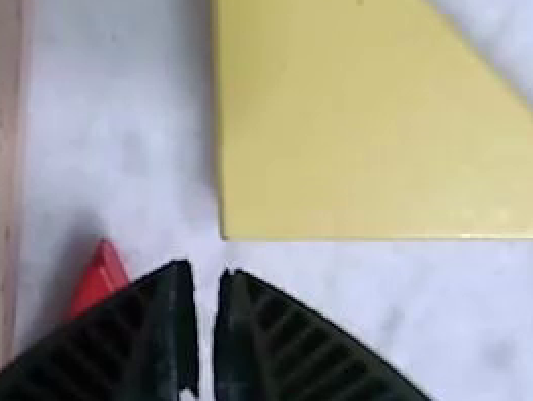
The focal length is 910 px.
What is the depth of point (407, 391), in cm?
10.2
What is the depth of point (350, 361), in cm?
10.9
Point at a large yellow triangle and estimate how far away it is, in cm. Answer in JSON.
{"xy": [363, 127], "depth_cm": 14.1}
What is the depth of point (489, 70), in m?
0.139
